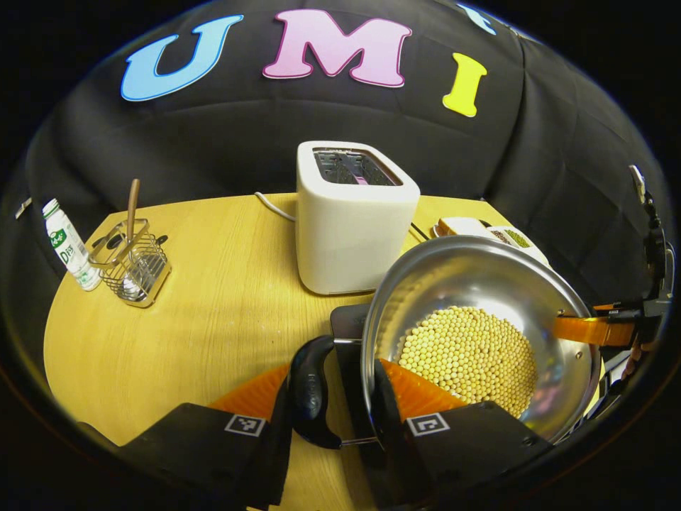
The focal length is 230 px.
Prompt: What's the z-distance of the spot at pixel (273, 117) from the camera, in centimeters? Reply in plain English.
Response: Measured from the camera, the spot at pixel (273, 117) is 45.2 cm away.

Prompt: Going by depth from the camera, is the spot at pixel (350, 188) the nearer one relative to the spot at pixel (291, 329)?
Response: yes

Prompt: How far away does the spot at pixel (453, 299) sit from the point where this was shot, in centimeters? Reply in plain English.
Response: The distance from the camera to the spot at pixel (453, 299) is 22.3 cm.

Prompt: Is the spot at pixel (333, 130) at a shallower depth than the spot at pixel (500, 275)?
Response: no

